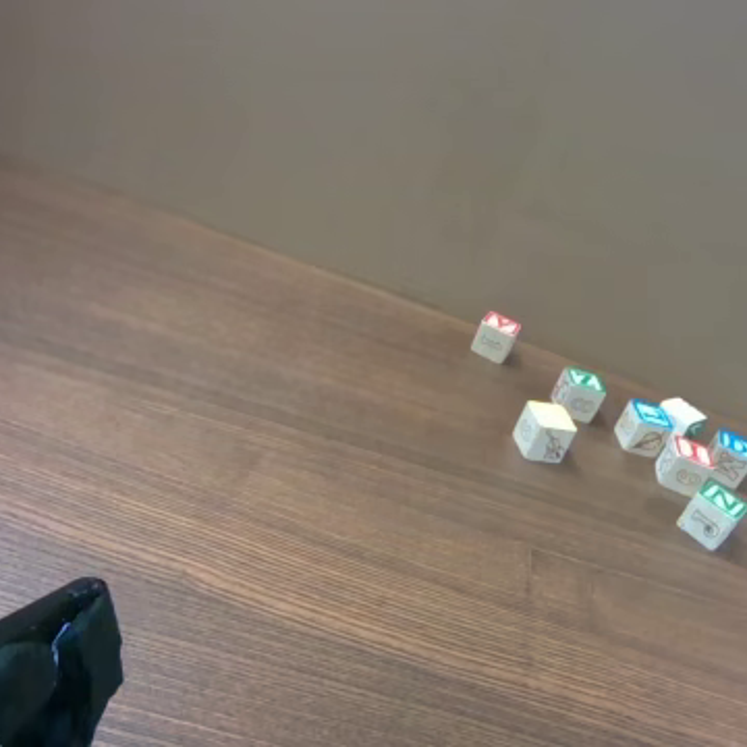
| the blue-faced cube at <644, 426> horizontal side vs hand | Right. |
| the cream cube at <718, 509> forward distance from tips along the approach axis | 11.3 inches. |
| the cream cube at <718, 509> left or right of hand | Right. |
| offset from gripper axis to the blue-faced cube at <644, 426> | 5.8 inches right and 7.4 inches down. |
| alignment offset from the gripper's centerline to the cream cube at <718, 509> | 6.9 inches right and 7.9 inches down. |
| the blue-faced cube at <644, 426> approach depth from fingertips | 14.7 inches. |
